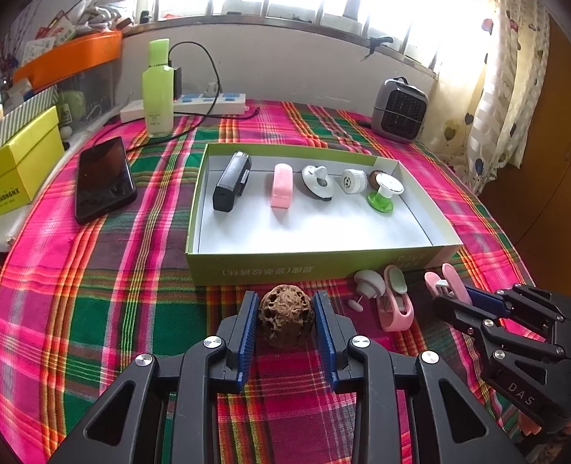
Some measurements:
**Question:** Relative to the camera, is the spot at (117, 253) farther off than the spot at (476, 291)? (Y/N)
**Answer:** Y.

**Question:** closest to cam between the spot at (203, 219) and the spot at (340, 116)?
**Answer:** The spot at (203, 219).

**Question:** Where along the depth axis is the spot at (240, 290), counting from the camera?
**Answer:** 154 mm.

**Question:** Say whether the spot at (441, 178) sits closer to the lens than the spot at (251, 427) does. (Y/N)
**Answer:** N.

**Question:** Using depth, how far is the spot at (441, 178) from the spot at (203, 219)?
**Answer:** 423 mm.

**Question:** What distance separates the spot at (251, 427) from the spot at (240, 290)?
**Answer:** 92 mm.

